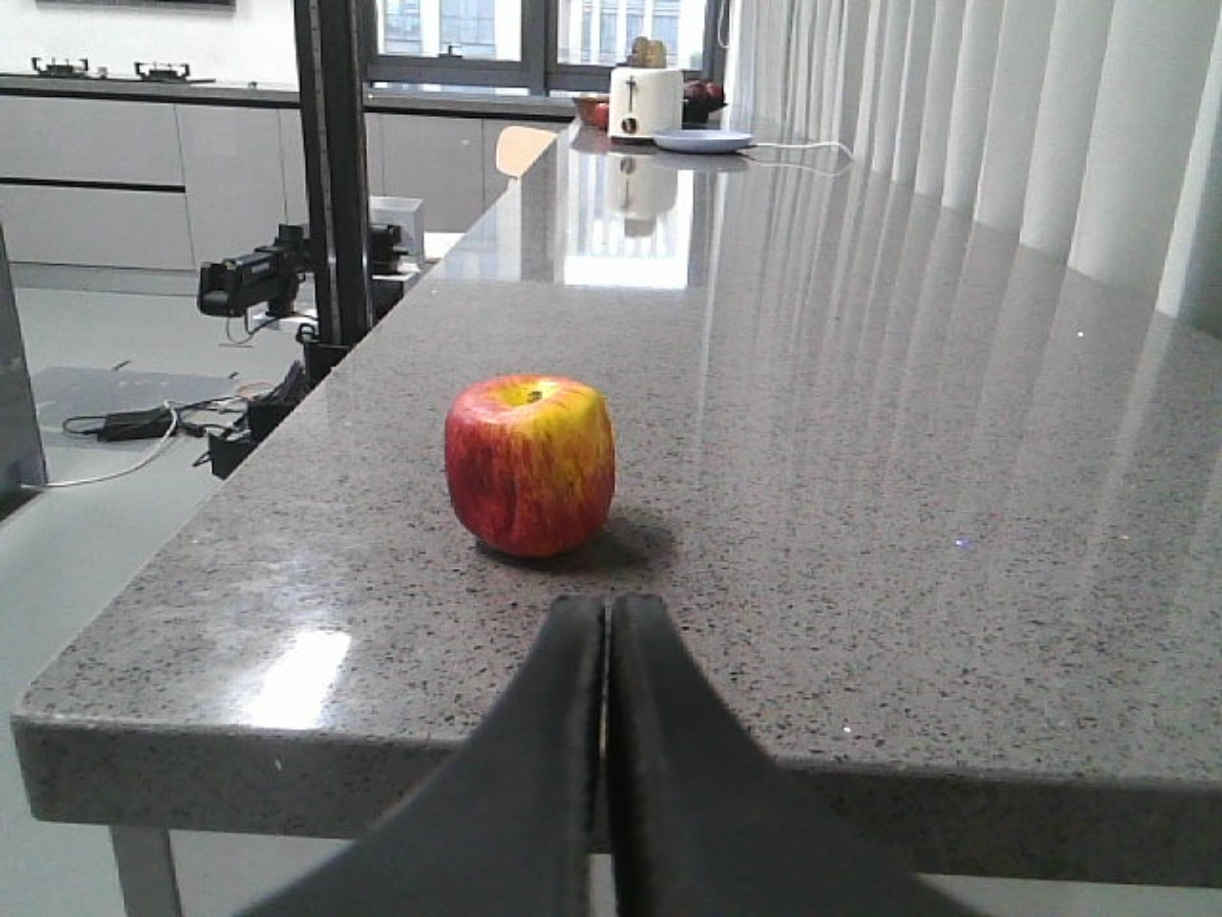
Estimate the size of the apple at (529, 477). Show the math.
Real span ≈ 7.3 cm
Opposite edges: (529, 375), (529, 556)
Apparent span = 556 − 375 = 181 px
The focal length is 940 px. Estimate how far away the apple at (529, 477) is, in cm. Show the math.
Depth = focal length × real span ÷ apparent span = 940 × 7.3 ÷ 181 = 37.9 cm
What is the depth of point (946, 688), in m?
0.312
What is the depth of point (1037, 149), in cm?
112.3
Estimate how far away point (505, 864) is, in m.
0.066
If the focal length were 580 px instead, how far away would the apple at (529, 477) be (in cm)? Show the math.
Depth = focal length × real span ÷ apparent span = 580 × 7.3 ÷ 181 = 23.4 cm
